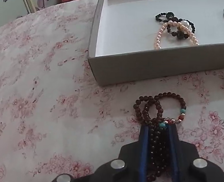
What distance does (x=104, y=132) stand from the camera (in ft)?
0.449

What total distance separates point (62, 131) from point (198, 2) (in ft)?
0.894

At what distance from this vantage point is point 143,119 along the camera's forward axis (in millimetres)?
134

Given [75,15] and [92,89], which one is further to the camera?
[75,15]

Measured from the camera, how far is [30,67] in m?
0.216

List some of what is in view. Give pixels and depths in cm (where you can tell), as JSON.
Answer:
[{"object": "floral-covered bench", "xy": [15, 116], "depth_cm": 17.0}, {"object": "dark red bead bracelet", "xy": [159, 113]}, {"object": "grey tray", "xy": [204, 62], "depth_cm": 13.8}]

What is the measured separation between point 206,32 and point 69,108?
179 millimetres

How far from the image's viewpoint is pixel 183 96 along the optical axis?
0.140m

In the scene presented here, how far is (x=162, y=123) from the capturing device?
0.405ft

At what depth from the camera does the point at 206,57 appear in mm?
133

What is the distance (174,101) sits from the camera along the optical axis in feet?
0.455

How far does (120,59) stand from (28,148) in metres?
0.113

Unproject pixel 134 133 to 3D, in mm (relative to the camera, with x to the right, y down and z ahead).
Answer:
(17, 32, 131)

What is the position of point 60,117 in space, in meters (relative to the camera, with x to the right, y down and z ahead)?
(-0.048, 0.023, 0.156)

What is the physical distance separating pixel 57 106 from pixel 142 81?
0.084 meters

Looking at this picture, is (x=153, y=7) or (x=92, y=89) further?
(x=153, y=7)

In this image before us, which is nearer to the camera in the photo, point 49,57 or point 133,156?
point 133,156

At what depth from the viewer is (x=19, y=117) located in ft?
0.547
